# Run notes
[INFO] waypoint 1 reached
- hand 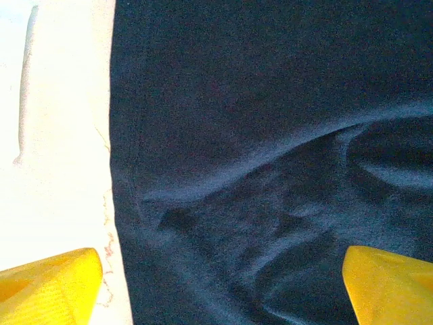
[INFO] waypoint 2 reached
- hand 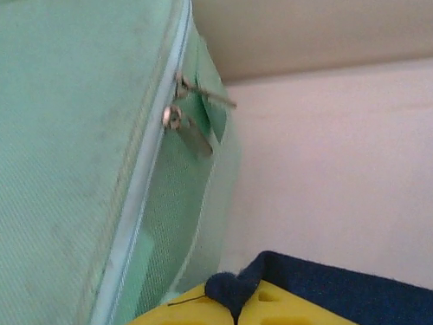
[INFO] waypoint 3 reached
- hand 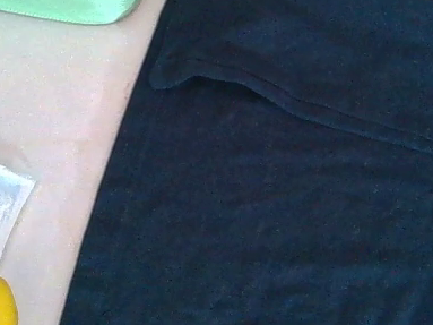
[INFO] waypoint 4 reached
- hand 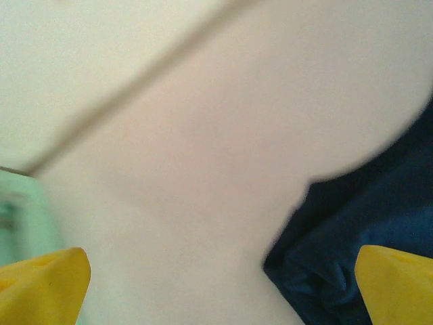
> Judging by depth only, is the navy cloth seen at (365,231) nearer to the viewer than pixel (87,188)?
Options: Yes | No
Yes
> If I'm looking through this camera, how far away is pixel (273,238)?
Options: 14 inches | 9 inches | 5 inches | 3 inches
9 inches
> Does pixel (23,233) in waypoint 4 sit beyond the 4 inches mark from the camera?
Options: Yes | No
Yes
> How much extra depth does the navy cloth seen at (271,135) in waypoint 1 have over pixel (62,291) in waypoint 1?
3 inches
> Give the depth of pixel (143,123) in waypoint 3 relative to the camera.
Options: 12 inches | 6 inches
12 inches
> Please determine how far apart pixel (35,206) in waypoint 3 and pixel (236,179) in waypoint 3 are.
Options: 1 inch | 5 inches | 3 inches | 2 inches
5 inches
